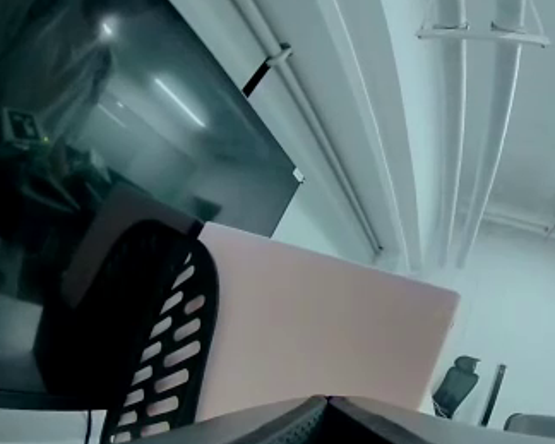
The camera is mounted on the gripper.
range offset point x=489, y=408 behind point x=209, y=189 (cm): 115
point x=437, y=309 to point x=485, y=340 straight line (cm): 302
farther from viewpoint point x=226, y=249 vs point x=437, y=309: point x=226, y=249
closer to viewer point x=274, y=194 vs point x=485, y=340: point x=274, y=194
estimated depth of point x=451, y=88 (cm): 85
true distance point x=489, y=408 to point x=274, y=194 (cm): 269
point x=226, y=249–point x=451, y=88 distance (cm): 111
